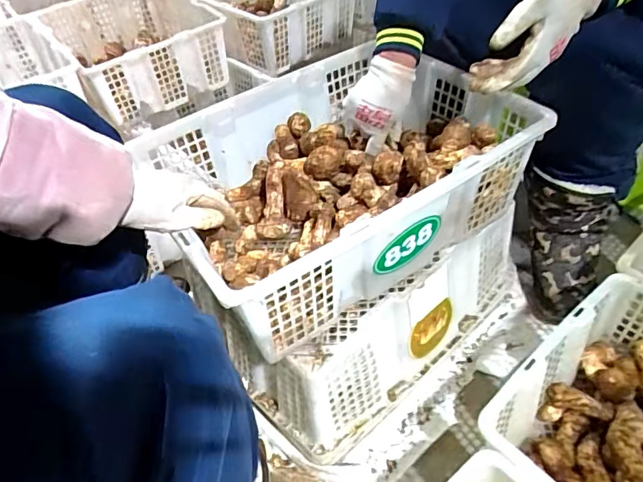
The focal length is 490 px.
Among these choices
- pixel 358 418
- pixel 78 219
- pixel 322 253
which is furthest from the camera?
pixel 358 418

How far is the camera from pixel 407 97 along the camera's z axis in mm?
744

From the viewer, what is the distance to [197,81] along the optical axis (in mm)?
1217

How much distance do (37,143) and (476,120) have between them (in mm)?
560

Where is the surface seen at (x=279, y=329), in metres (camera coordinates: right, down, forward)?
(-0.048, 0.100, 0.555)

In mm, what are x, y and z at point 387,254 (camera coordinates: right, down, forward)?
(79, 16, 592)

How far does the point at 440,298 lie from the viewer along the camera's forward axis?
704 mm

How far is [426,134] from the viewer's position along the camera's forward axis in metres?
0.766

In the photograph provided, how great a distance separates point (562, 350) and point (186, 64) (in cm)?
100.3

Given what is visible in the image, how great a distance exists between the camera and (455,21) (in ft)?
2.344

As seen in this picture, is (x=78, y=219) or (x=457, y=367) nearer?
(x=78, y=219)

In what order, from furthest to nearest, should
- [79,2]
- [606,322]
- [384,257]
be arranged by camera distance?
1. [79,2]
2. [606,322]
3. [384,257]

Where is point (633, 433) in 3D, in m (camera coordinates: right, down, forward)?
(0.402, 0.249, 0.655)

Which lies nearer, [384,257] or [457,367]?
[384,257]

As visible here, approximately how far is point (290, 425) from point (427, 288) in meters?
0.276

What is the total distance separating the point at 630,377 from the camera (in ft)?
2.355

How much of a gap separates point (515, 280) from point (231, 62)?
929 millimetres

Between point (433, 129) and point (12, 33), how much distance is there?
1186 millimetres

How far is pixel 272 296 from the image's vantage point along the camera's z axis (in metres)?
0.495

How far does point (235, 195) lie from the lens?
2.557ft

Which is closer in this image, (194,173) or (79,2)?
(194,173)

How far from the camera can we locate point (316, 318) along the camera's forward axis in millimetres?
591

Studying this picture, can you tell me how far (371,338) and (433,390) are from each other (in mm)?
246
